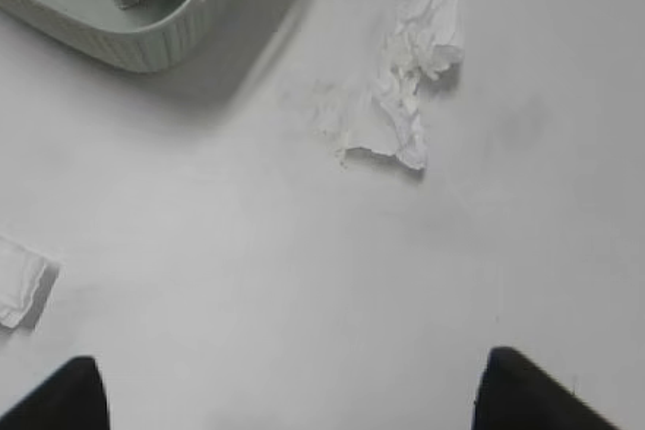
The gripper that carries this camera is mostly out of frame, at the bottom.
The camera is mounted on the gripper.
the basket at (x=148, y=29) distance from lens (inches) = 11.8
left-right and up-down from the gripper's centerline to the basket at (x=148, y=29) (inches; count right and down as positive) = (-2.3, -1.5)
